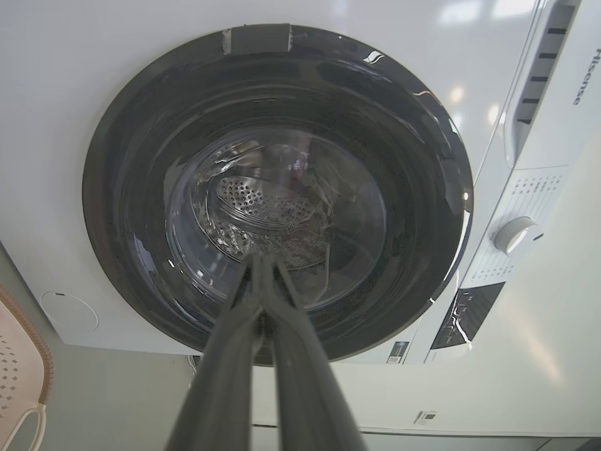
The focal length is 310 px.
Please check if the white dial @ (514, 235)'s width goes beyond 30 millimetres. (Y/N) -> Y.
